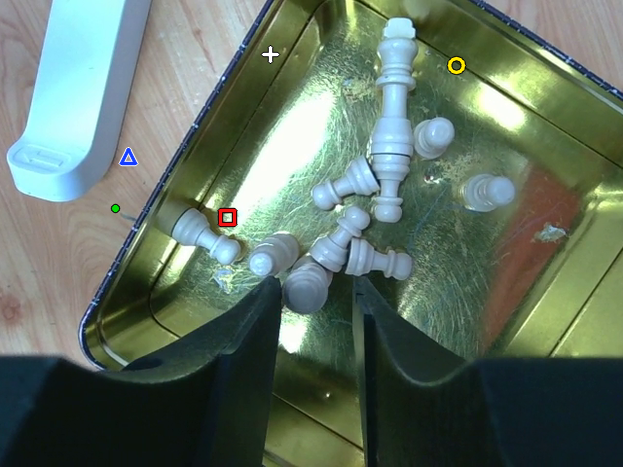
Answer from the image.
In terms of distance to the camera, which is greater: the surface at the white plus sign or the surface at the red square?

surface at the red square

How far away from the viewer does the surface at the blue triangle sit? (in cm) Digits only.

19.7

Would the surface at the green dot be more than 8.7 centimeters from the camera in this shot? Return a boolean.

true

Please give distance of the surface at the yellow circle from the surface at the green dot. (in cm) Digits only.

16.6

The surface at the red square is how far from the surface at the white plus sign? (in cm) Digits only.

7.2

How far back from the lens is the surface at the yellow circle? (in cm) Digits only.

17.4

